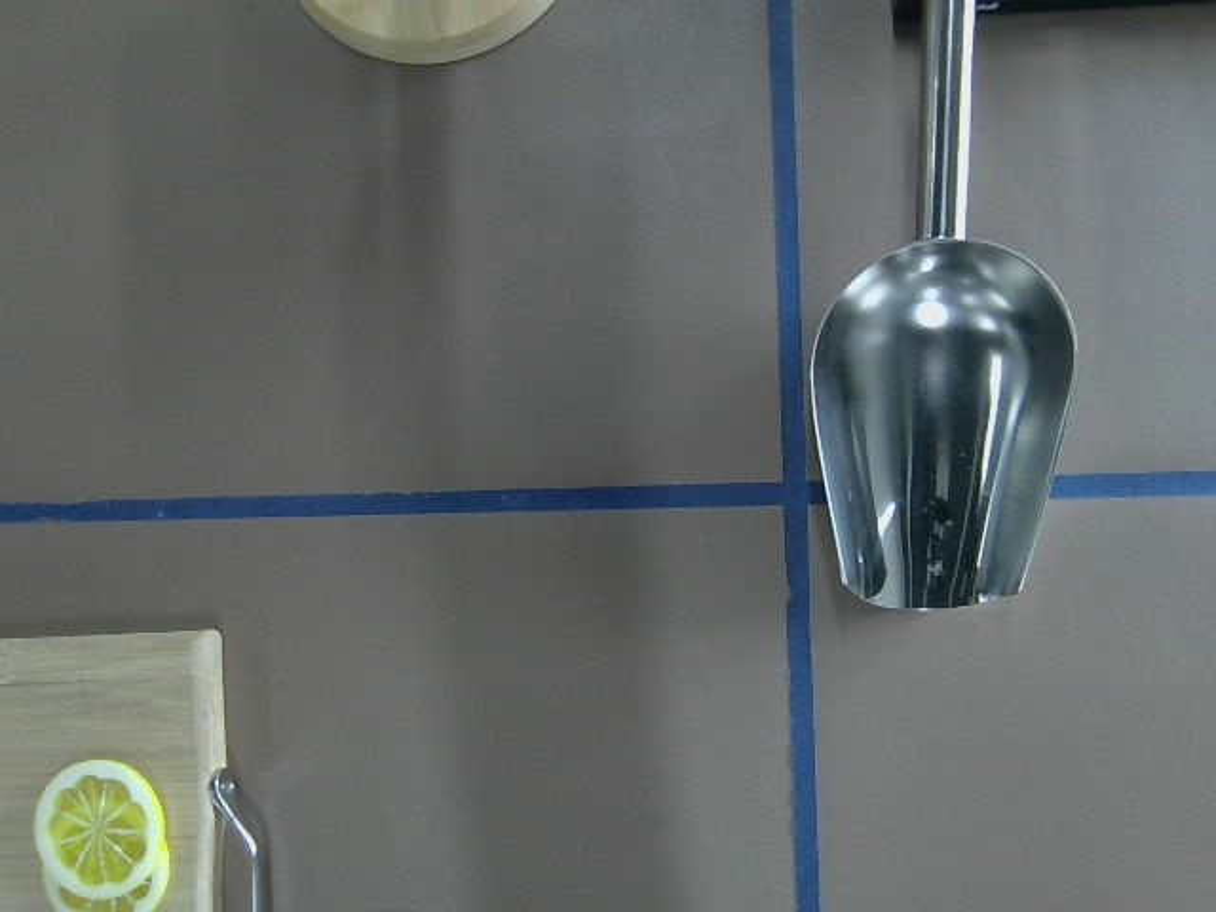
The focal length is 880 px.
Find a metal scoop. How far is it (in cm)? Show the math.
Position in the image: (947, 342)
Endpoints: (844, 290), (1069, 325)
Size in the image = sqrt((1069 - 844)^2 + (325 - 290)^2) = 228 px
True size: about 8.3 cm
Depth = focal length * true size / size in the image = 880 * 8.3 / 228 = 32.0 cm
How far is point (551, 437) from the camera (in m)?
0.389
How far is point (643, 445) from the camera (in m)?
0.384
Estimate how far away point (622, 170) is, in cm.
39.1
